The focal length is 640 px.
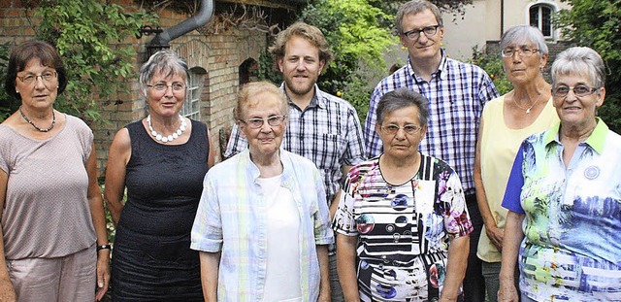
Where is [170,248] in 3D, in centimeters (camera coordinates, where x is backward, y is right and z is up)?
(-326, -71, -49)

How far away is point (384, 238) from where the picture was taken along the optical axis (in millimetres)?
2863

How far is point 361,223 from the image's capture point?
291 centimetres

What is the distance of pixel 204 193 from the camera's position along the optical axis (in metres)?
2.92

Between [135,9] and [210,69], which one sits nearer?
[135,9]

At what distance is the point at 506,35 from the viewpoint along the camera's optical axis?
11.3 ft

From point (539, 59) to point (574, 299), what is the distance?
1.28m

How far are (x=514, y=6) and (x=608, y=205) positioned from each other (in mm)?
23048

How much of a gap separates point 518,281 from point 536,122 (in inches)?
31.9

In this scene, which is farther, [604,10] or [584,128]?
[604,10]

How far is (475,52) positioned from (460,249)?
63.7 feet

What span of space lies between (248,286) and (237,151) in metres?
0.85

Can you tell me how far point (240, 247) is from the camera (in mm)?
2820

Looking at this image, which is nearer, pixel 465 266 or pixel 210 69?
pixel 465 266

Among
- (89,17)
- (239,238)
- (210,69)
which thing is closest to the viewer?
(239,238)

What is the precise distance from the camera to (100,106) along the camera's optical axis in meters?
6.05

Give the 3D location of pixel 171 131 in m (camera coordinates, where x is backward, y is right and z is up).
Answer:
(-3.38, -0.73, 0.10)

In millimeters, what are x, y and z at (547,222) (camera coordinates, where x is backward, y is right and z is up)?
(-2822, 1039, -315)

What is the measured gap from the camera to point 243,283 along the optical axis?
111 inches

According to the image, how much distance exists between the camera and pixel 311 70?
11.2 ft

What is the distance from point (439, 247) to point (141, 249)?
1.49 m

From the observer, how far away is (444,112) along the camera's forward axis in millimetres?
3604

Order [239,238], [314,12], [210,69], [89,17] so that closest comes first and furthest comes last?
1. [239,238]
2. [89,17]
3. [210,69]
4. [314,12]
